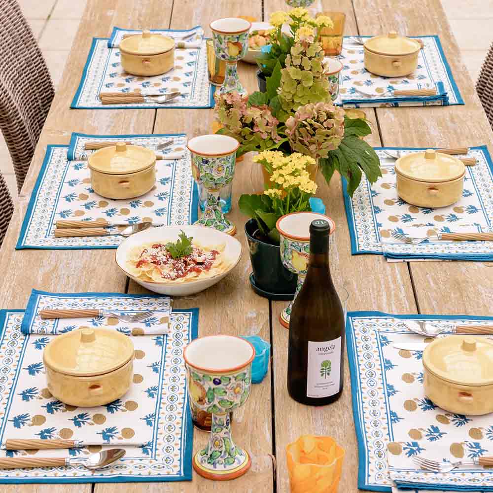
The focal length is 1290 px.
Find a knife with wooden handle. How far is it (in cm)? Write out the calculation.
Pixel: (61, 444)
Edge pixels: (4, 444), (143, 444)
Size in the image = 143 − 4 = 139 px
Physical size ≈ 21.6 cm
Distance = focal length × physical size / size in the image = 1290 × 21.6 / 139 = 200.5 cm
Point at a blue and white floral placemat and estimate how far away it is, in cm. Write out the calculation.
Pixel: (88, 205)
Edge pixels: (26, 211), (192, 179)
Size in the image = √((192 − 26)² + (211 − 179)²) = 169 px
Physical size ≈ 35.2 cm
Distance = focal length × physical size / size in the image = 1290 × 35.2 / 169 = 268.7 cm
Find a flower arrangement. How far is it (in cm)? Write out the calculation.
Pixel: (299, 108)
Edge pixels: (270, 17), (352, 193)
Size in the image = √((352 − 270)² + (193 − 17)²) = 194 px
Physical size ≈ 37.7 cm
Distance = focal length × physical size / size in the image = 1290 × 37.7 / 194 = 250.7 cm
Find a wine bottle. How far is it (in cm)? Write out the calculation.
Pixel: (317, 330)
Edge pixels: (314, 404), (320, 219)
Size in the image = √((320 − 314)² + (404 − 219)²) = 185 px
Physical size ≈ 29.3 cm
Distance = focal length × physical size / size in the image = 1290 × 29.3 / 185 = 204.3 cm
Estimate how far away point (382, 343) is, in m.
2.22
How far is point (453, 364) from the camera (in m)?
2.07
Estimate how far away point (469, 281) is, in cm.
240.8
